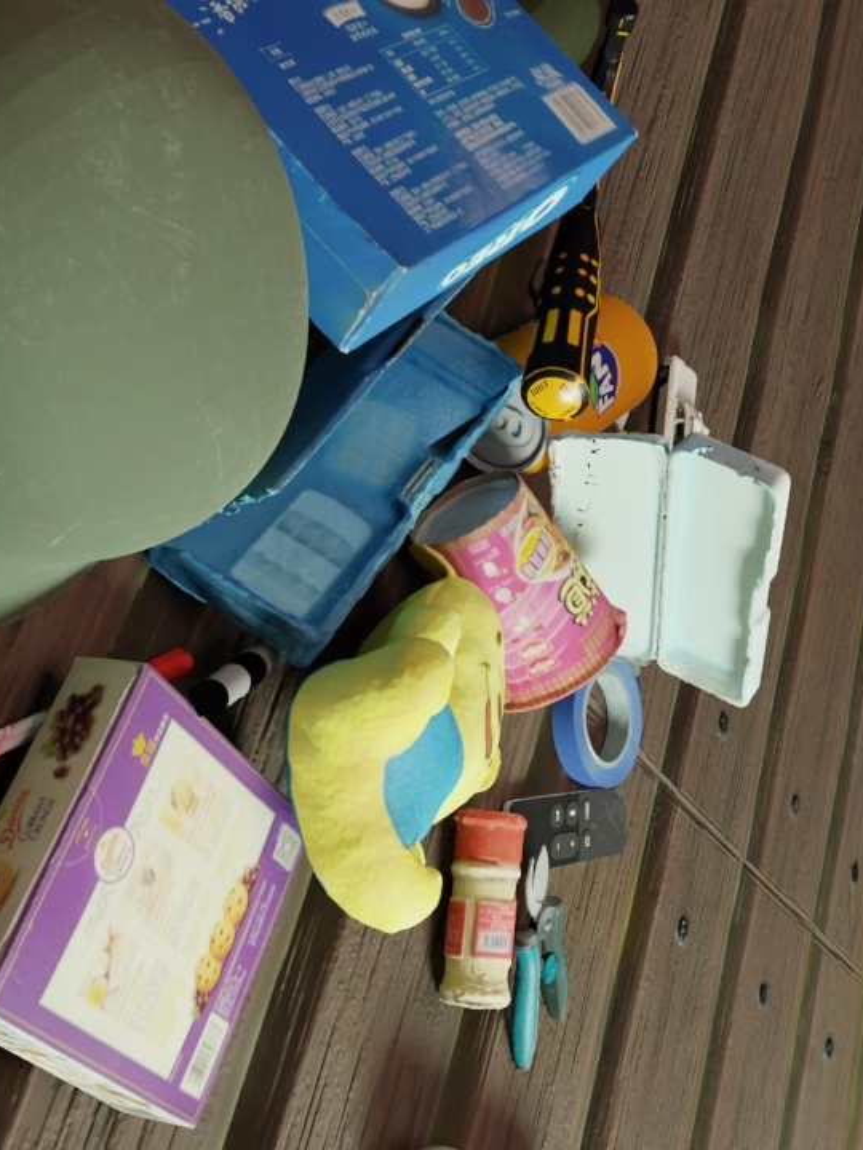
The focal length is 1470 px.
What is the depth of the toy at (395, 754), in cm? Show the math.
Edge pixels: (476, 584), (334, 903)
True size across the line of sight ≈ 16.9 cm
Size in pixels = √((476 − 334)² + (903 − 584)²) = 349 px
Distance = focal length × true size / size in pixels = 1470 × 16.9 / 349 = 71.2 cm
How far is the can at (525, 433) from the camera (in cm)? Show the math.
Edge pixels: (467, 460), (657, 348)
True size across the line of sight ≈ 13.1 cm
Size in pixels = √((657 − 467)² + (460 − 348)²) = 221 px
Distance = focal length × true size / size in pixels = 1470 × 13.1 / 221 = 87.1 cm
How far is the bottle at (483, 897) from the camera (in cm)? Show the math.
Edge pixels: (491, 810), (472, 1010)
True size across the line of sight ≈ 11.3 cm
Size in pixels = √((491 − 472)² + (1010 − 810)²) = 201 px
Distance = focal length × true size / size in pixels = 1470 × 11.3 / 201 = 82.6 cm
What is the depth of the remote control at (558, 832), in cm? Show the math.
Edge pixels: (503, 810), (623, 793)
True size across the line of sight ≈ 7.8 cm
Size in pixels = √((623 − 503)² + (810 − 793)²) = 121 px
Distance = focal length × true size / size in pixels = 1470 × 7.8 / 121 = 94.8 cm
